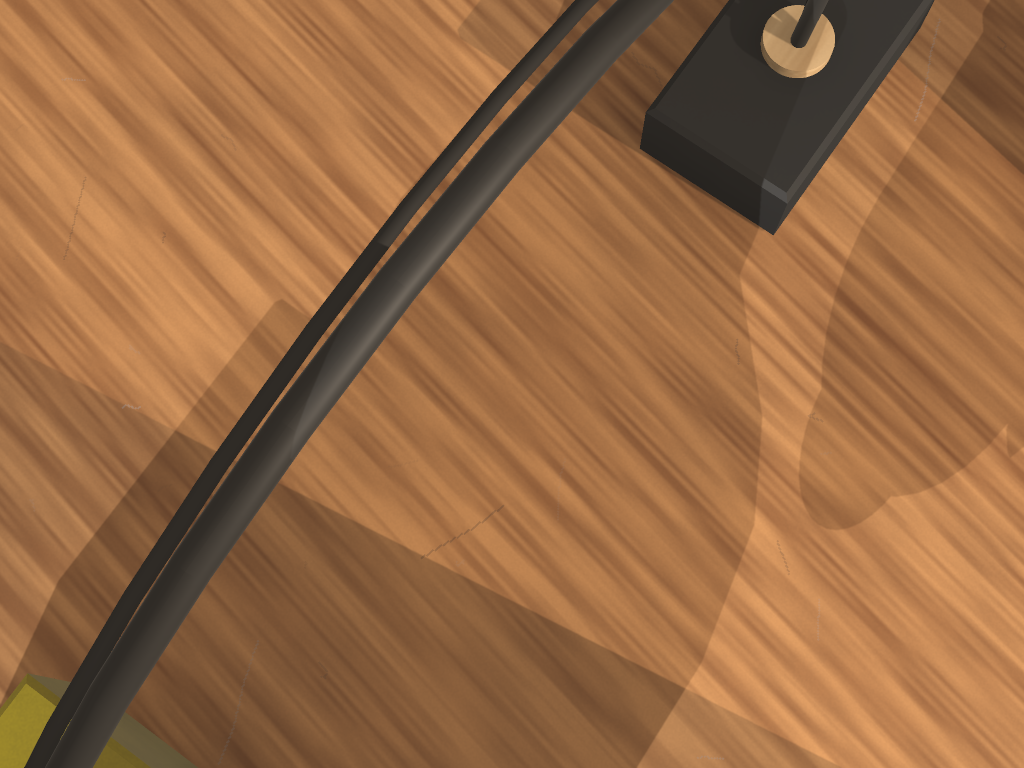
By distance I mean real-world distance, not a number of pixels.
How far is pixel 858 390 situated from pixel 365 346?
34.0cm

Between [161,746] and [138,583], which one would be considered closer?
[138,583]

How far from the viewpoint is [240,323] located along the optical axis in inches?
19.92

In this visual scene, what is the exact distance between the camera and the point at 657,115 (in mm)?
487

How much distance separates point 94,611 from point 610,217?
0.670ft

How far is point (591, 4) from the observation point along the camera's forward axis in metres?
0.29

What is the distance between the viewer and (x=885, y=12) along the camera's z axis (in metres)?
0.49

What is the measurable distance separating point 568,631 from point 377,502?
0.234ft

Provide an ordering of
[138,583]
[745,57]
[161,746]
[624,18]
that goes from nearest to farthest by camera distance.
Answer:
1. [624,18]
2. [138,583]
3. [161,746]
4. [745,57]

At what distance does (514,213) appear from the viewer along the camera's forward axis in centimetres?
51.4

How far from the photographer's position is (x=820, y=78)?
48.8cm

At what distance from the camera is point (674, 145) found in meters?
0.50

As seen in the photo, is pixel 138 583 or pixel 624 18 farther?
pixel 138 583

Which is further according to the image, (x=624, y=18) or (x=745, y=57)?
(x=745, y=57)

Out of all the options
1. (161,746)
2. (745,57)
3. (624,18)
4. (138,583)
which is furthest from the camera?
(745,57)

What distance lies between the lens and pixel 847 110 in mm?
486

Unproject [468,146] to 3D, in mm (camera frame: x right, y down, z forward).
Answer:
(-8, -41, 273)

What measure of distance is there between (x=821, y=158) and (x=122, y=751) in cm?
27.0

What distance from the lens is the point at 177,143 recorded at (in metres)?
0.52

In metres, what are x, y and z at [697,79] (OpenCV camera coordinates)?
(0.057, -0.094, 0.488)

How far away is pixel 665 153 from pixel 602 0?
6.3cm

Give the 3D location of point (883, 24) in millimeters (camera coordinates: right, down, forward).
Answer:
(116, -112, 492)

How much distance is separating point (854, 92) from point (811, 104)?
0.046 ft
